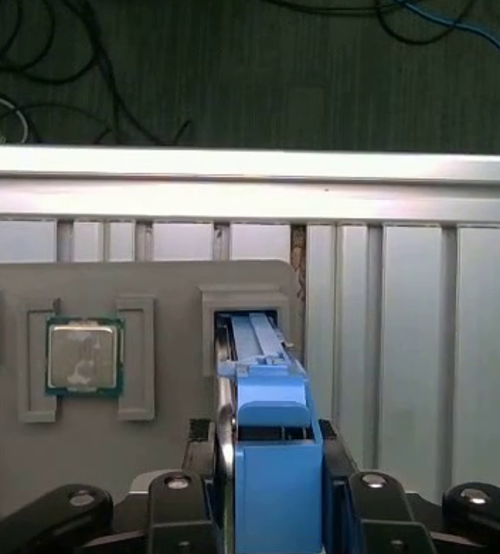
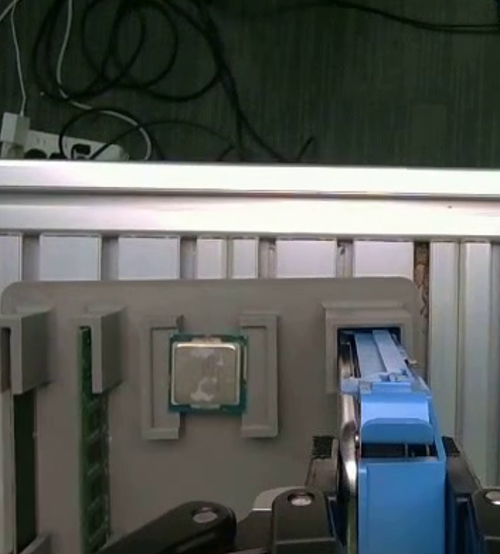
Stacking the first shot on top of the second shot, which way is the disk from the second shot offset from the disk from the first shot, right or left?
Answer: Right
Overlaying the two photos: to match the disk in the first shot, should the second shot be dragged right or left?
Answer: Left
